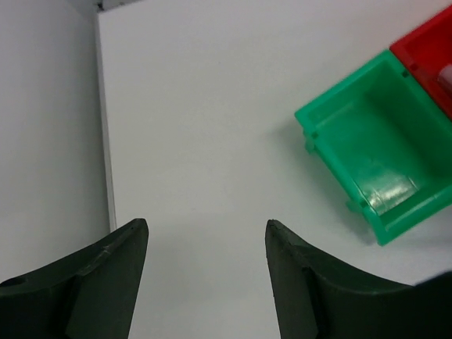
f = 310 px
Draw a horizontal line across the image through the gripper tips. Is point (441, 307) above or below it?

Point (441, 307) appears below the gripper tips in the image.

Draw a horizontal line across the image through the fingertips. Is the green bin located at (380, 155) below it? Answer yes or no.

No.

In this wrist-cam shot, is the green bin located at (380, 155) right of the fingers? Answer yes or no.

Yes

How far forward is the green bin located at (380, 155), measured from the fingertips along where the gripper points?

19.8 cm in the pointing direction.

